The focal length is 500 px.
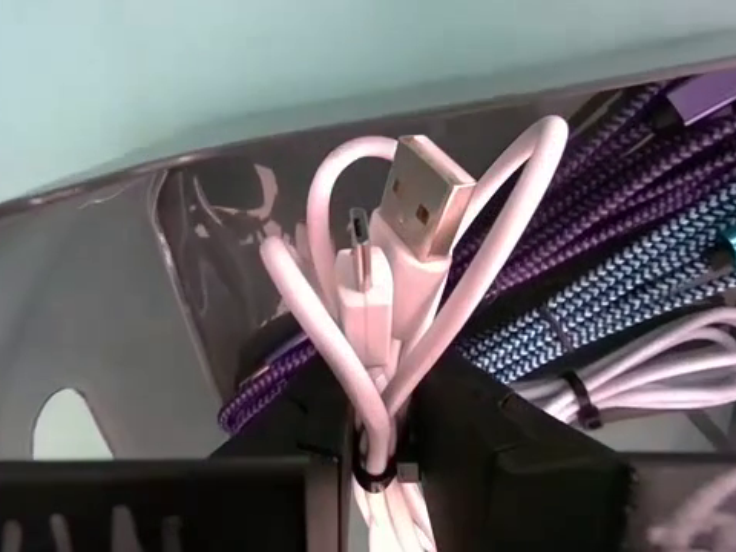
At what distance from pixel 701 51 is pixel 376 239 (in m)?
0.101

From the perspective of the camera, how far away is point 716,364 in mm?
141

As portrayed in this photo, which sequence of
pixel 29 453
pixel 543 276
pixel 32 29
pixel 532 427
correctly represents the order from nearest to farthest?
pixel 532 427 → pixel 32 29 → pixel 543 276 → pixel 29 453

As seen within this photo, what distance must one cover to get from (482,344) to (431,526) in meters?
0.058

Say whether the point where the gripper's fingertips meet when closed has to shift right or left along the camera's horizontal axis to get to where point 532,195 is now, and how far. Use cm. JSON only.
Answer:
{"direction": "right", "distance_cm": 2.1}

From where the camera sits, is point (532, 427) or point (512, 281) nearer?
point (532, 427)

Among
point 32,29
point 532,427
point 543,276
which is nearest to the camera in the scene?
point 532,427

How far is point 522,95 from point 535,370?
74 millimetres

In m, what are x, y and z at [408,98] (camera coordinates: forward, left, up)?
(0.124, -0.010, 0.044)

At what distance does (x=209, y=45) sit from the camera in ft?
0.372

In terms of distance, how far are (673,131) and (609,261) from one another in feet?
0.111

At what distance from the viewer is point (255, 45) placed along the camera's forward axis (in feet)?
0.376

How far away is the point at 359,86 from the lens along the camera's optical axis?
12.1 centimetres

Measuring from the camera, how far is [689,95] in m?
0.116

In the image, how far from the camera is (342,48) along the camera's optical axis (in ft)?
0.384

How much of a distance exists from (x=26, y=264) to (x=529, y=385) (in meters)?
0.142

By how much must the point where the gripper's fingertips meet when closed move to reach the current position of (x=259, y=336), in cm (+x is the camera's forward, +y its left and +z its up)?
(3.7, 3.7, 0.0)

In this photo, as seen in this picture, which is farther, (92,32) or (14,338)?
(14,338)

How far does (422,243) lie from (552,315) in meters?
0.065

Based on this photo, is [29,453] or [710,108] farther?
[29,453]

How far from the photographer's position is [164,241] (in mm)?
135

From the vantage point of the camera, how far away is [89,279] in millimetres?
135

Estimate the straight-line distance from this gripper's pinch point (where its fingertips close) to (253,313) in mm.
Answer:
52

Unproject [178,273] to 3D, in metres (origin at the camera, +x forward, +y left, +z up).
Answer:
(0.140, 0.054, 0.001)

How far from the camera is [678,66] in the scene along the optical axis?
11.5 cm

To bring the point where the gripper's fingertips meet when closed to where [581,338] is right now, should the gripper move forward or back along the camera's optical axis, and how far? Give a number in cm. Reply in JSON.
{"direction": "forward", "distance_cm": 2.3}

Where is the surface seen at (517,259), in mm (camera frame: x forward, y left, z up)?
(131, -38, 4)
